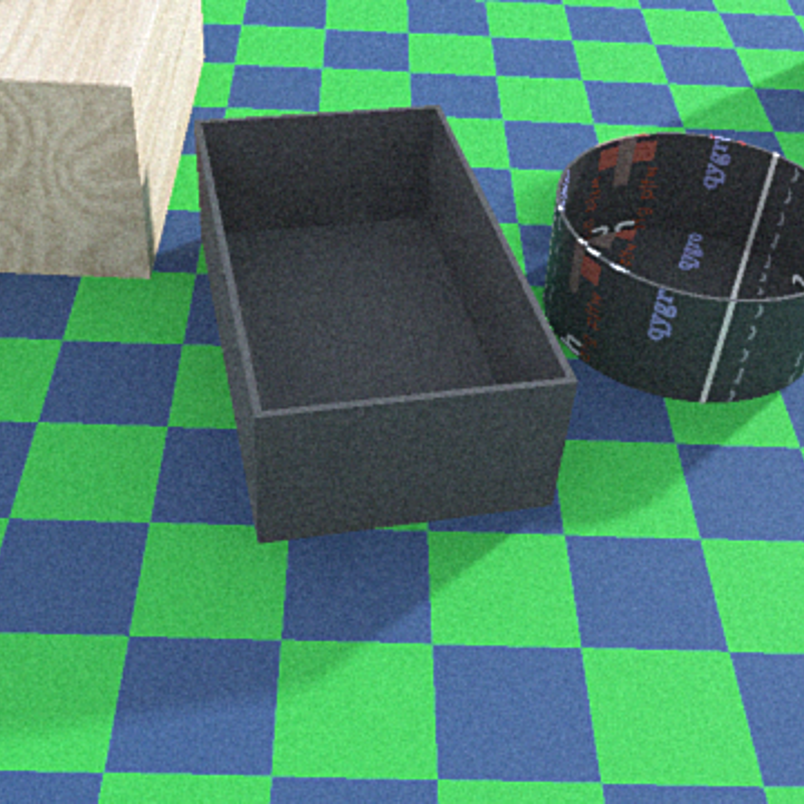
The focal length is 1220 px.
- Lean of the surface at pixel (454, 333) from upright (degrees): 90 degrees
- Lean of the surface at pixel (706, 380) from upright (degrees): 2 degrees
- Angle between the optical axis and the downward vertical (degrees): 48 degrees
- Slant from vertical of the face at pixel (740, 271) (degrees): 90 degrees
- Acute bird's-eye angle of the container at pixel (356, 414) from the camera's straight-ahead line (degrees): 16 degrees
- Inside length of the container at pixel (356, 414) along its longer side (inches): 5.0 inches
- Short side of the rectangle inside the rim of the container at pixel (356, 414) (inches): 2.8 inches
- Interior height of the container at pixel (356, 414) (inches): 1.6 inches
